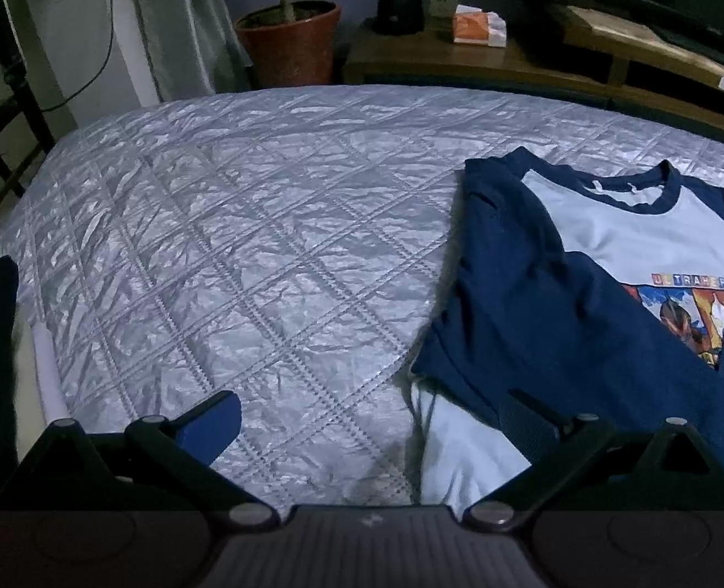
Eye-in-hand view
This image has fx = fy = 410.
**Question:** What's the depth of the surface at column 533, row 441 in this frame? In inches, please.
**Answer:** 4.1in.

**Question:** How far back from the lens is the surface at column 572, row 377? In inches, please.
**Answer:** 6.9in.

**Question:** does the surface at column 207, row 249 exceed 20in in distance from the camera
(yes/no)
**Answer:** No.

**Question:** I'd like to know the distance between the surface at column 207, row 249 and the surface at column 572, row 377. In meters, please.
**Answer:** 0.230m.

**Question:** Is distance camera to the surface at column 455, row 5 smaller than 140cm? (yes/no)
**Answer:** Yes.

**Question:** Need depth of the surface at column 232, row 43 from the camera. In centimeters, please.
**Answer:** 80.4cm.

